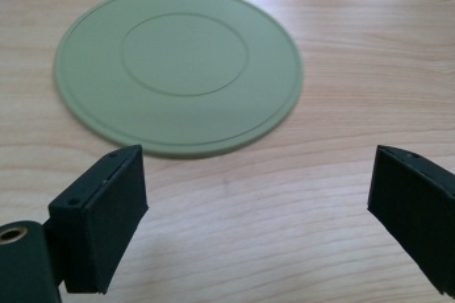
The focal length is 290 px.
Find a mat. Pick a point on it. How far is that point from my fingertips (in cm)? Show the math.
Where the fingertips would meet: at (258, 161), depth ≈ 11.2 cm
Mat: at (178, 69), depth ≈ 17.8 cm
Ahead = object depth - fingertip depth = 17.8 - 11.2 = 6.6 cm
Right of the fingertips ≈ -4.4 cm
Down from the fingertips ≈ -5.3 cm
Distance = √(ahead² + right² + down²) = √(6.6² + (-4.4)² + (-5.3)²) = 9.5 cm
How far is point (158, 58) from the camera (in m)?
0.181
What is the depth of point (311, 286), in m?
0.122
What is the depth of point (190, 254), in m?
0.124
